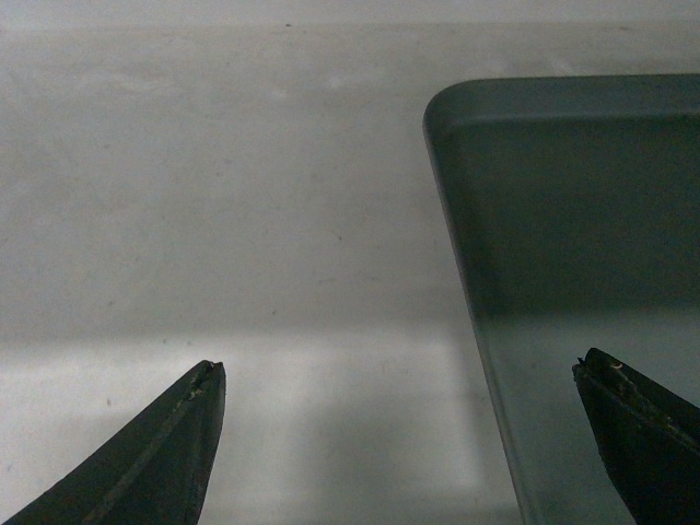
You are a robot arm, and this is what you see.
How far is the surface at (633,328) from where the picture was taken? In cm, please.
Estimated at 13.9 centimeters.
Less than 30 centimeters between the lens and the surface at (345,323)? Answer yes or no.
yes
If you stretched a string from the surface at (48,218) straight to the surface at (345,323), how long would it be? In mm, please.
roughly 126 millimeters
